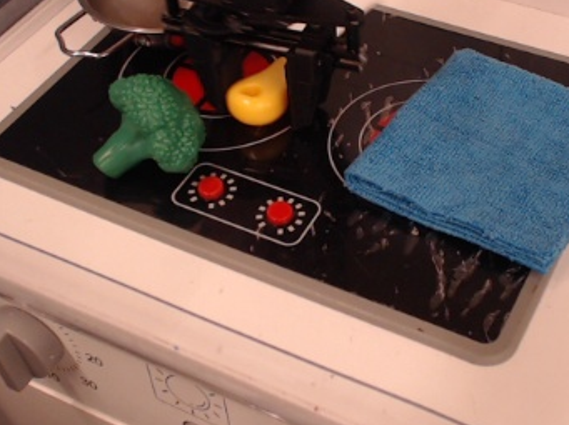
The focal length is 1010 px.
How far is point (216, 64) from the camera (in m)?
0.492
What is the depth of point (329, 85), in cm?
50.4
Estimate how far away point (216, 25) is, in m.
0.483
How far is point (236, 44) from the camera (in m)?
0.486
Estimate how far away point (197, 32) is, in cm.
47.6
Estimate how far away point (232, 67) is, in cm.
51.2
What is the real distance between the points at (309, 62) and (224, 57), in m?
0.056
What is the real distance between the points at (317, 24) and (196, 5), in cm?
6.1
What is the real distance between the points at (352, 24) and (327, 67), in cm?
3.1
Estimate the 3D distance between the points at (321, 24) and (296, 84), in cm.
3.1
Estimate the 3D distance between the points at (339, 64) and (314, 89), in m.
0.017
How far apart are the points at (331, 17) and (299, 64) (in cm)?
2.8
